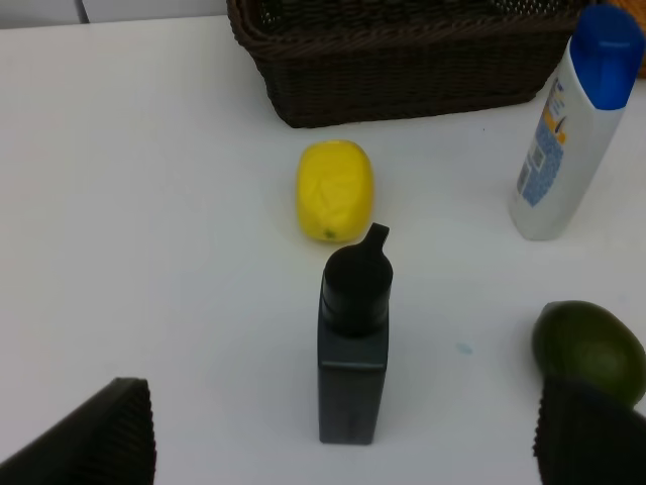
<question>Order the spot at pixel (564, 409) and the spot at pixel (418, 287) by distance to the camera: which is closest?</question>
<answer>spot at pixel (564, 409)</answer>
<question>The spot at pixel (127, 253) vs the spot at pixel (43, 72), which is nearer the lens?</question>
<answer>spot at pixel (127, 253)</answer>
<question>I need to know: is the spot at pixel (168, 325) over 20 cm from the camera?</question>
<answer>yes</answer>
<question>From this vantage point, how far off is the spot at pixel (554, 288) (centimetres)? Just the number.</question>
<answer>45</answer>
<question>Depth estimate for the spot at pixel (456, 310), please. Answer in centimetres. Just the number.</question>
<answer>43</answer>
